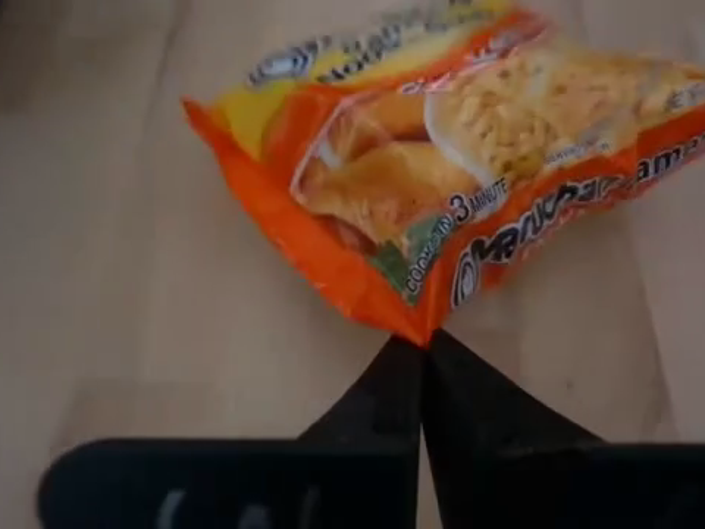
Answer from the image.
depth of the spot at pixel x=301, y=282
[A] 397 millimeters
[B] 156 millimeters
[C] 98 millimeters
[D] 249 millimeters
B
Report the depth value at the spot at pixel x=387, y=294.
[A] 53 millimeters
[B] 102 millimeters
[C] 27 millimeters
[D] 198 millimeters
B
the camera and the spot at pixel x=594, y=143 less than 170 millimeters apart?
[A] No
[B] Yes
B
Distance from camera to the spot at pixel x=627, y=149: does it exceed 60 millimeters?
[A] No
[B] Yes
B
